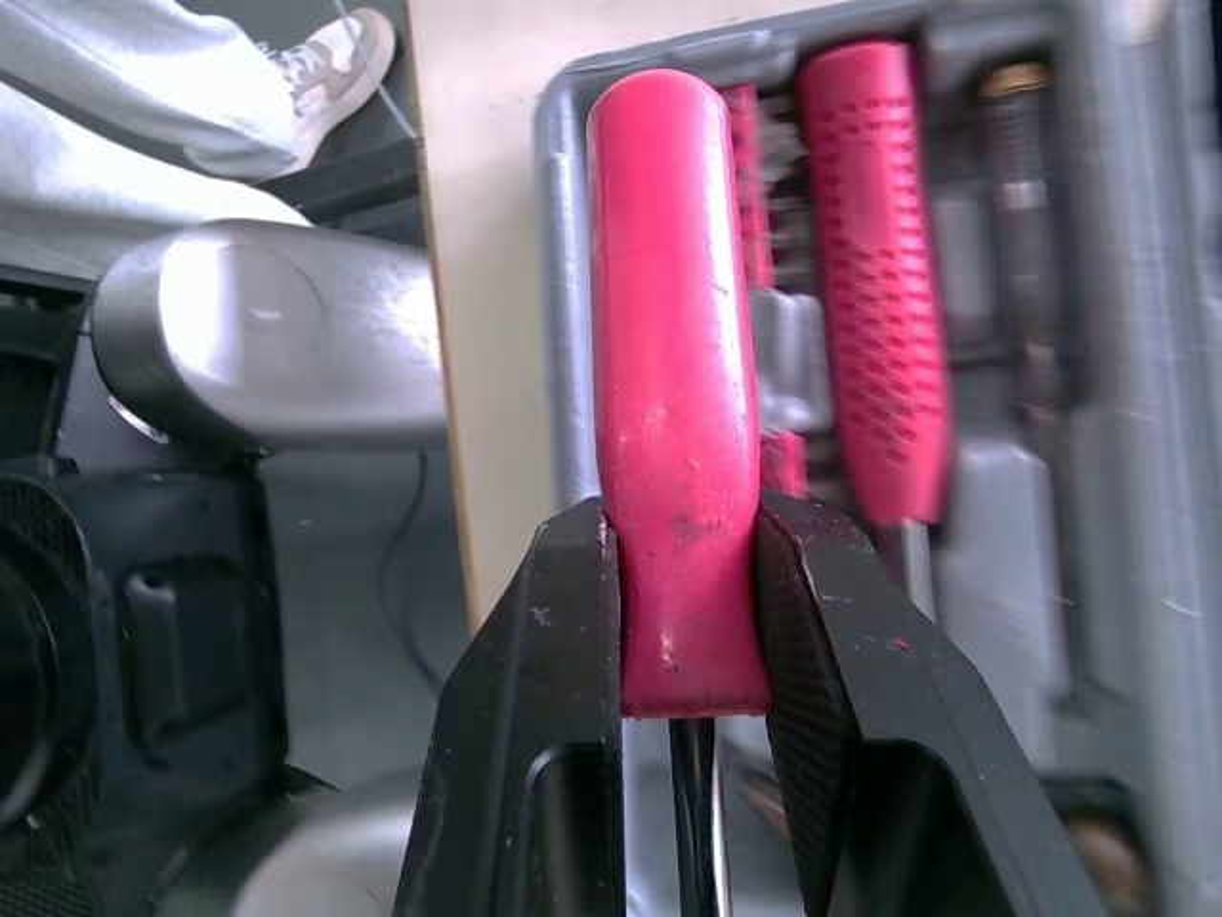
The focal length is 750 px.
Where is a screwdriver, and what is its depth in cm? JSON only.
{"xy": [854, 90], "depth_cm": 15.4}
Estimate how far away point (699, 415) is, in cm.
8.6
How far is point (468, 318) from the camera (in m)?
0.198
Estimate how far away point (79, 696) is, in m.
0.230
